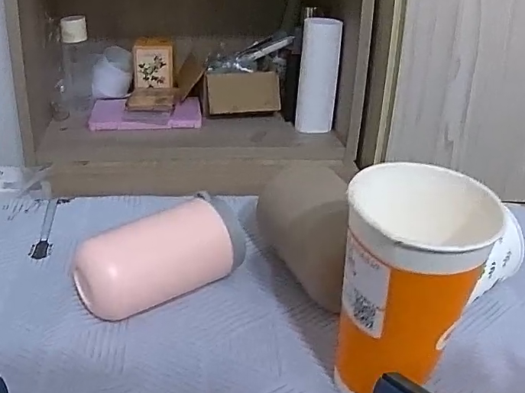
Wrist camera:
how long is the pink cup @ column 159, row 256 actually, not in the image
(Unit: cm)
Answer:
12.3 centimeters
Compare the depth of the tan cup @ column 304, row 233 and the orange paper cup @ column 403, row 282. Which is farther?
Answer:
The tan cup
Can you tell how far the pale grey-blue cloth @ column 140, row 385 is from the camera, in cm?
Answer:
34.7 centimeters
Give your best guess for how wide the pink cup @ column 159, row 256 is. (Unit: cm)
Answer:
6.2 centimeters
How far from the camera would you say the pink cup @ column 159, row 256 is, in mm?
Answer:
381 millimeters
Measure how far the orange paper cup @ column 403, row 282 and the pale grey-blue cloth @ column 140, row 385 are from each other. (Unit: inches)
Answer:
6.8 inches
